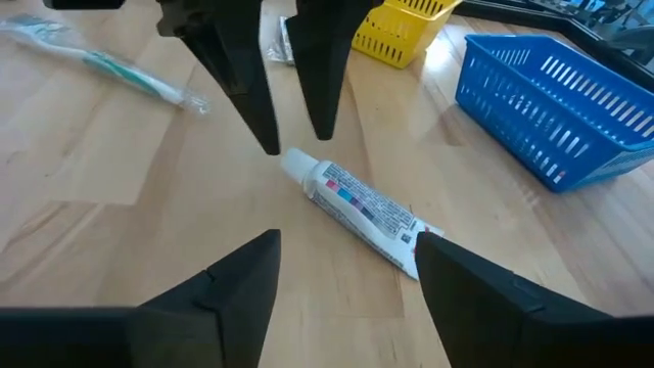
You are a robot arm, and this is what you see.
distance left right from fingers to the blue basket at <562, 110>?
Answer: 14.8 cm to the right
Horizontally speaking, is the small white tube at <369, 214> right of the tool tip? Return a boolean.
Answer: true
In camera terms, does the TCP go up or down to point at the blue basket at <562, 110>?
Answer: up
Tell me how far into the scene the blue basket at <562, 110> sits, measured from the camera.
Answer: 21.9 cm
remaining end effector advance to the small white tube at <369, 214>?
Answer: 6.6 cm
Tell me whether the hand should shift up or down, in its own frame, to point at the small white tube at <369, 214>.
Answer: down
